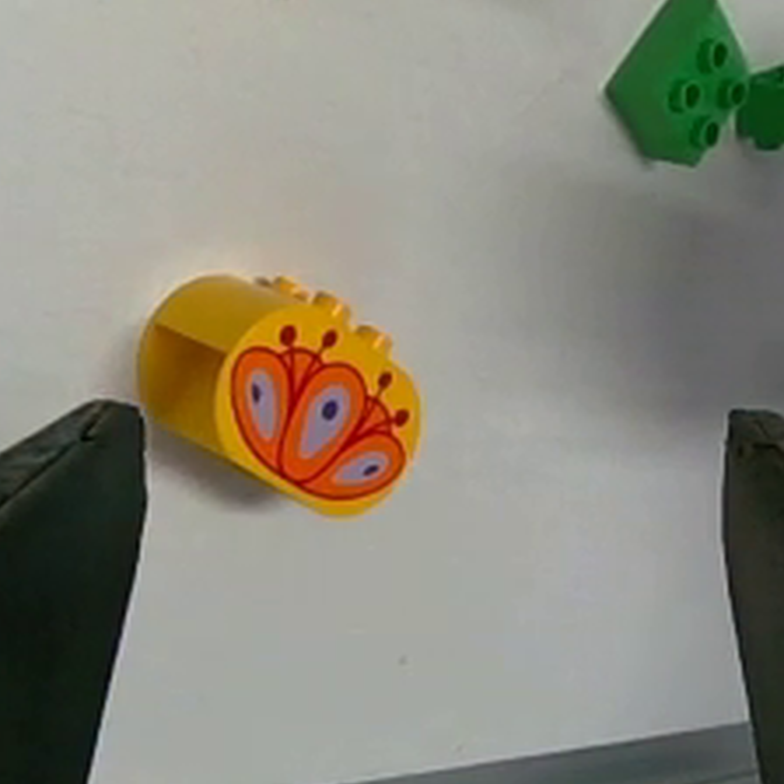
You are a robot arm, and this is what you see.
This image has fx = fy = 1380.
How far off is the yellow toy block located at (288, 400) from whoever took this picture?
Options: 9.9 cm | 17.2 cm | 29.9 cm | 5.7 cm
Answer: 29.9 cm
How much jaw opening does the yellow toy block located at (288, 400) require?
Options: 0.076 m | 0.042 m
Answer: 0.042 m
